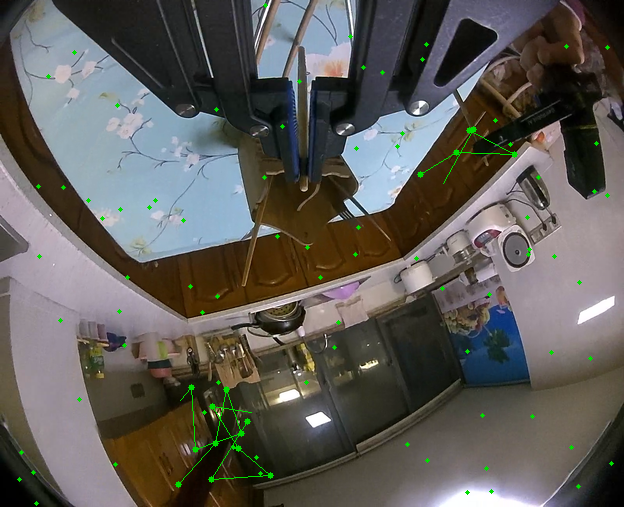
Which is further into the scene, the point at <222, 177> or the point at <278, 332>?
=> the point at <278, 332>
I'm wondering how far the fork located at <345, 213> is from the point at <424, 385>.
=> 2152 mm
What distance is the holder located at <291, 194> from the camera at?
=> 329 mm
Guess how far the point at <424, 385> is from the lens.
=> 1690 mm
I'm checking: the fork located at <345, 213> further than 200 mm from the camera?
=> yes
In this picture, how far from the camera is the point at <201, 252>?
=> 1198 mm
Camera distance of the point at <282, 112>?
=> 69 mm
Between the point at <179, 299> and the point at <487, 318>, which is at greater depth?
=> the point at <487, 318>
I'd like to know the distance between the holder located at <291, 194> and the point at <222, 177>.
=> 140 mm
